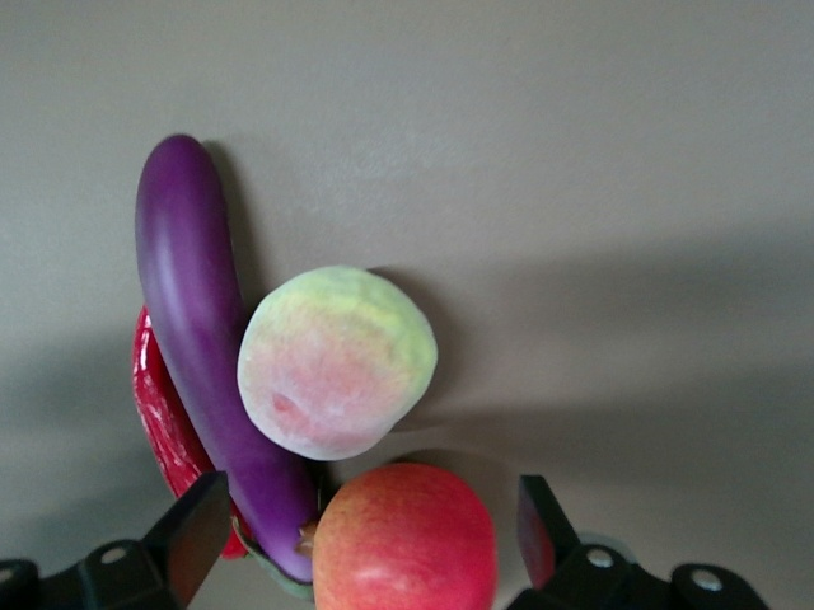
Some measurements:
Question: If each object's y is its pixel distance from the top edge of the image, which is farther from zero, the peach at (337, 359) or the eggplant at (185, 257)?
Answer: the peach

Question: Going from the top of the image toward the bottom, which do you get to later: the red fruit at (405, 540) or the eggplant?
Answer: the red fruit

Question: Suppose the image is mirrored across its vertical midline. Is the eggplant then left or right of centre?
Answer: right

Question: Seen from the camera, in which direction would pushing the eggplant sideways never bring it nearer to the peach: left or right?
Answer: left

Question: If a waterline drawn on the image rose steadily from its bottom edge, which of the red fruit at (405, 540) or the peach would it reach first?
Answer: the red fruit

